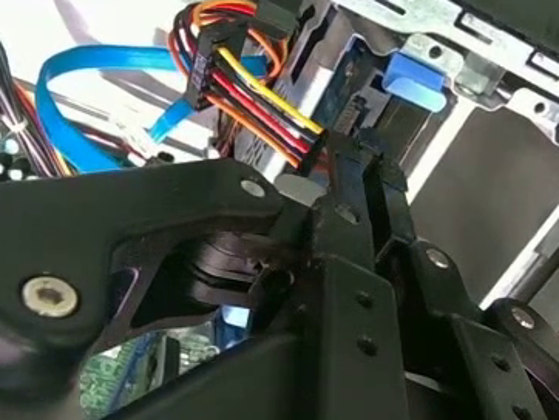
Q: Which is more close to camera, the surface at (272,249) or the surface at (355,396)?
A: It's the surface at (355,396).
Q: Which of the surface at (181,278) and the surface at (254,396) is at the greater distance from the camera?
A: Probably the surface at (181,278).
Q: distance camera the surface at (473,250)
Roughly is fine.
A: Depth: 239 millimetres.
